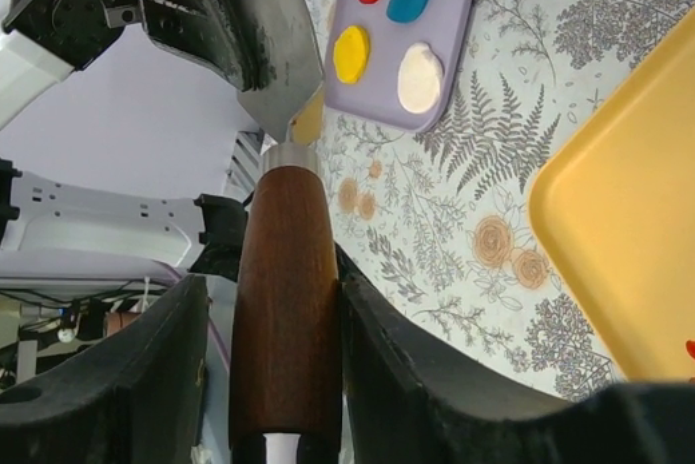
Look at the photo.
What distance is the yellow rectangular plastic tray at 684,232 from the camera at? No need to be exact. 31 cm
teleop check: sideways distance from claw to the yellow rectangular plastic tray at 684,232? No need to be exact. right: 22 cm
